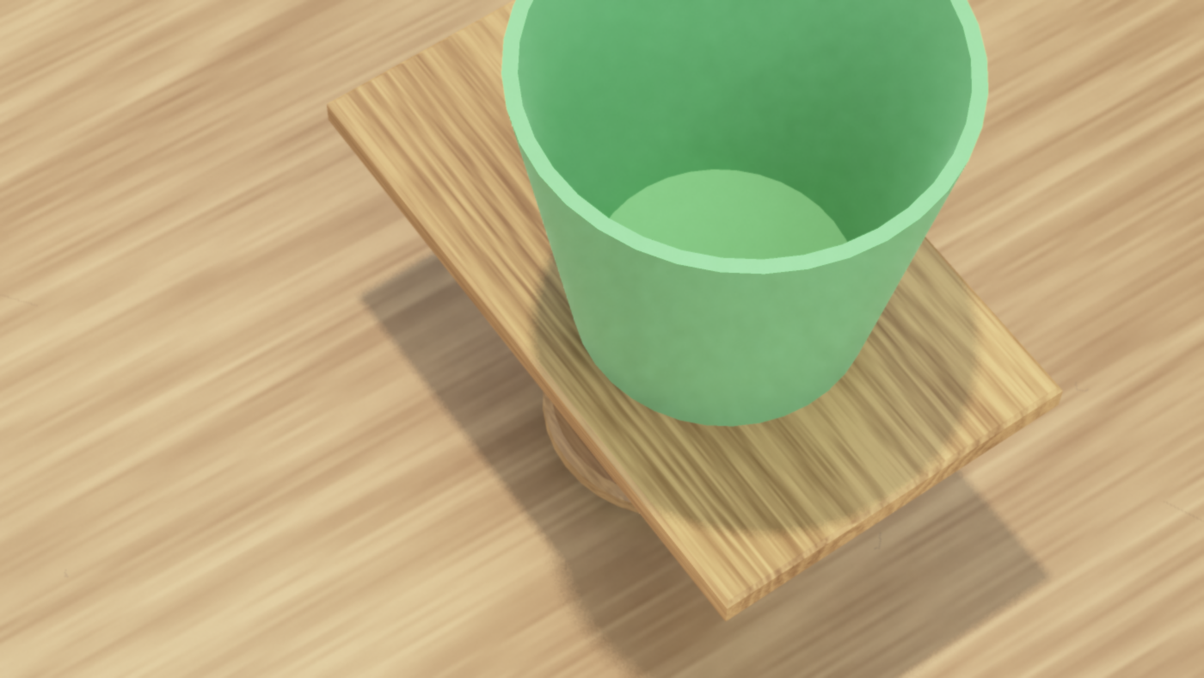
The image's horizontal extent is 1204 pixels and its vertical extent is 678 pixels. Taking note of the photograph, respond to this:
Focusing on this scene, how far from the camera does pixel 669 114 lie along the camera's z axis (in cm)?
59.6

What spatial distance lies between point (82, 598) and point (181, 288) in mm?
83

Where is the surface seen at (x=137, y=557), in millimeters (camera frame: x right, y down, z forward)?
(-105, 49, 648)

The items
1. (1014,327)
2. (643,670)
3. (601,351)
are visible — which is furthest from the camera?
(1014,327)

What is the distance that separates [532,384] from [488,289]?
0.246 feet

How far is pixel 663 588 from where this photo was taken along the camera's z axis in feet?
2.12

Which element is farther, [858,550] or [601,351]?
[858,550]

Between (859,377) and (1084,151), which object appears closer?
(859,377)

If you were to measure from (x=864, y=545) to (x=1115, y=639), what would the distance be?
0.196 ft

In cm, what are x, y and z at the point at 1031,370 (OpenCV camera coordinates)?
(8.9, 0.6, 59.3)

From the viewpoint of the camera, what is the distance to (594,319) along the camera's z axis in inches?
22.10

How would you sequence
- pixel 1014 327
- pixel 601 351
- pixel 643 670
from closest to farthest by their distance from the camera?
pixel 601 351 < pixel 643 670 < pixel 1014 327

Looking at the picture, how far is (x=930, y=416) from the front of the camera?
0.59 metres

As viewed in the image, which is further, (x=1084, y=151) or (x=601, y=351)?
(x=1084, y=151)

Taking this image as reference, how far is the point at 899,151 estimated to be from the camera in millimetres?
571

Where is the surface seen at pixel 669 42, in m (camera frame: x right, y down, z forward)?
(0.014, -0.060, 0.580)

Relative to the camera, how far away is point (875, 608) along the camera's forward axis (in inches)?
25.38

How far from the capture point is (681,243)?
60.2cm

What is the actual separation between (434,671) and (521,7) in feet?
0.56

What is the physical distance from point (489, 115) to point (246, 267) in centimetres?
9.4

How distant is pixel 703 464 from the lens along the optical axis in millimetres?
581

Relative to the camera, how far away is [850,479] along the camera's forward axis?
579mm

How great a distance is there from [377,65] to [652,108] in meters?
0.14
